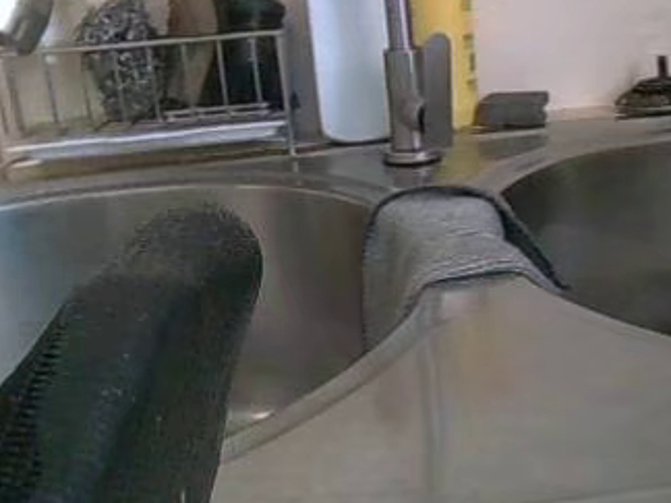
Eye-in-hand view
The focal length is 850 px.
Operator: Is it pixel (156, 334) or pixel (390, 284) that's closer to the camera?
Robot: pixel (156, 334)
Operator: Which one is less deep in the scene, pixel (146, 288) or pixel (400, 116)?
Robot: pixel (146, 288)
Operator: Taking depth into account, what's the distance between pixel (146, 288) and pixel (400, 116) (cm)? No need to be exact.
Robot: 46
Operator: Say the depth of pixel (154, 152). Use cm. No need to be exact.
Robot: 58
